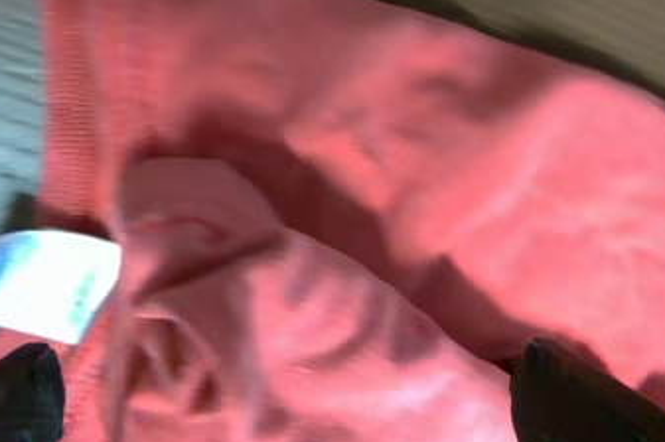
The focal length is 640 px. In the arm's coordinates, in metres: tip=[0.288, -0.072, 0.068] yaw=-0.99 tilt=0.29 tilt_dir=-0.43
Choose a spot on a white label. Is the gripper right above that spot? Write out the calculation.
White label: at (44, 283)
Where the gripper would land: (227, 226)
Error right in the picture ≈ -0.044 m
Error up in the picture ≈ -0.019 m
Picture right, in the arm's axes = (cos(yaw), sin(yaw)) = (cos(-0.99), sin(-0.99)) = (0.549, -0.836)
Picture up, in the arm's axes = (-sin(yaw), cos(yaw)) = (0.836, 0.549)
Move = error right · picture right + error up · picture up = -0.044 · (0.549, -0.836) + (-0.019) · (0.836, 0.549) = (-0.040, 0.026) m
Target = tip + move = (0.288, -0.072) + (-0.040, 0.026) = (0.248, -0.046) m
Distance to move = √((-0.040)² + 0.026²) = 0.048 m
Lined up (within 0.02 m)? 0.048 ≥ 0.02, so no
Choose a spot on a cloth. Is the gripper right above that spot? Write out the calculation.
Cloth: at (391, 196)
Where the gripper would land: (227, 226)
Error right in the picture ≈ 0.049 m
Error up in the picture ≈ -0.005 m (measured parallel to the ground, though from here the point appears above the landing spot)
Picture right, in the arm's axes = (cos(yaw), sin(yaw)) = (cos(-0.99), sin(-0.99)) = (0.549, -0.836)
Picture up, in the arm's axes = (-sin(yaw), cos(yaw)) = (0.836, 0.549)
Move = error right · picture right + error up · picture up = 0.049 · (0.549, -0.836) + (-0.005) · (0.836, 0.549) = (0.023, -0.044) m
Target = tip + move = (0.288, -0.072) + (0.023, -0.044) = (0.311, -0.116) m
Distance to move = √(0.023² + (-0.044)²) = 0.050 m
Lined up (within 0.02 m)? 0.050 ≥ 0.02, so no
